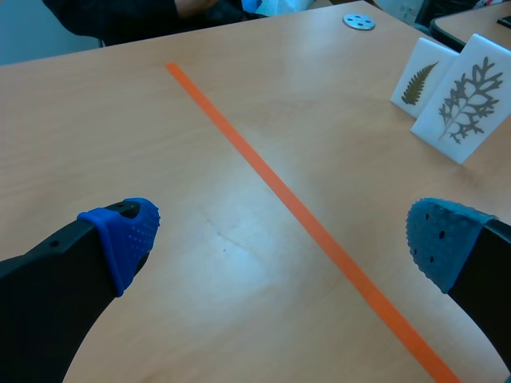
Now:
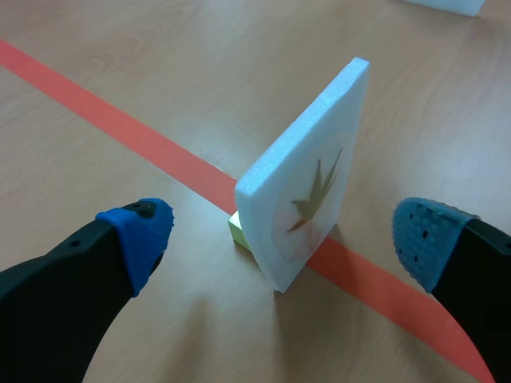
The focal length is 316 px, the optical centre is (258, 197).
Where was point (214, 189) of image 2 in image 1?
[292, 206]
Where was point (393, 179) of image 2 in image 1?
[378, 231]
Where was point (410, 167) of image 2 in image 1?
[389, 229]
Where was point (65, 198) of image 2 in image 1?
[222, 185]
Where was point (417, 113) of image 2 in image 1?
[404, 205]
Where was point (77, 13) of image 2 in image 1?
[241, 87]
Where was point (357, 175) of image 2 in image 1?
[361, 223]
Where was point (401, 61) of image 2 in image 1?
[407, 175]
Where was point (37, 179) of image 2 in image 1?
[211, 172]
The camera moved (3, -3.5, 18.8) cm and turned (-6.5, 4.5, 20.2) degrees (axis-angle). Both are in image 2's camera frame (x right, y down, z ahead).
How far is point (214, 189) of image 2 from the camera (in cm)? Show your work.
In image 1: (292, 206)
Lens distortion: small
With the camera's turn undone = (292, 206) rotated by (6.5, -4.5, -20.2) degrees = (262, 163)
Parallax in x = 262 − 214 = 48 px
Pixels from centre = 262 − 258 = 4 px
Depth = (focal length × move right − pixels from centre × move ahead) ÷ parallax = (316 × 3 − 4 × 18.8) ÷ 48 = (948 − 75.2) ÷ 48 = 872.8 ÷ 48 = 18.2 cm
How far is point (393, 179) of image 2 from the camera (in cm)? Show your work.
In image 1: (378, 231)
Lens distortion: small
With the camera's turn undone = (378, 231) rotated by (6.5, -4.5, -20.2) degrees = (349, 157)
Parallax in x = 349 − 393 = -44 px
Pixels from centre = 349 − 258 = 91 px
Depth = (focal length × move right − pixels from centre × move ahead) ÷ parallax = (316 × 3 − 91 × 18.8) ÷ (-44) = (948 − 1710.8) ÷ (-44) = -762.8 ÷ (-44) = 17.3 cm
